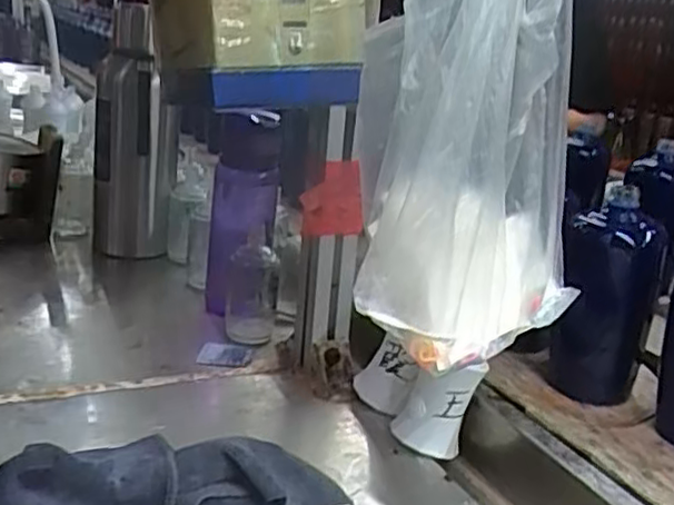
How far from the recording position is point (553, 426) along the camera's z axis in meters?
0.619

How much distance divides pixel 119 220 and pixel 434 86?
70.9cm

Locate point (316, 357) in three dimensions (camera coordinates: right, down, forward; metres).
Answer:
(-0.020, 0.102, 0.732)

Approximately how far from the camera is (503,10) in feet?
1.366

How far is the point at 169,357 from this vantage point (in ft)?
2.449

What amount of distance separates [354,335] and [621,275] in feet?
0.829

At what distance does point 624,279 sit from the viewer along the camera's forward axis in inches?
26.16

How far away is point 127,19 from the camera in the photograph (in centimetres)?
101.5

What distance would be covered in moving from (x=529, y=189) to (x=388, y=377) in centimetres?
26.0

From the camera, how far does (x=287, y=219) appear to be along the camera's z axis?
3.224ft

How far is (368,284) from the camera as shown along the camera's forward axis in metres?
0.423

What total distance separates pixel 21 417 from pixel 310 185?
31.7 centimetres

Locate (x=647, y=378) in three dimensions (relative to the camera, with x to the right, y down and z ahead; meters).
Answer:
(0.288, 0.117, 0.703)

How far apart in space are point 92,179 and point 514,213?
71.1 cm

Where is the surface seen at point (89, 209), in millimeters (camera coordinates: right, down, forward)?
(-352, -61, 1076)

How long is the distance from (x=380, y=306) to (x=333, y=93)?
347 millimetres

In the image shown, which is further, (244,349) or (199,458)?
(244,349)

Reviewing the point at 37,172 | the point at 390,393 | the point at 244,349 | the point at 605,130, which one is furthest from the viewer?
the point at 605,130

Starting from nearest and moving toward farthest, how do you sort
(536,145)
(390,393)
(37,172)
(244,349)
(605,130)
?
(536,145) → (390,393) → (244,349) → (37,172) → (605,130)

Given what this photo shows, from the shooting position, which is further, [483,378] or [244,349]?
[244,349]

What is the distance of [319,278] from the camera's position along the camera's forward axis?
0.714 metres

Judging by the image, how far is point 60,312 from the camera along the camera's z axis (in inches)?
32.38
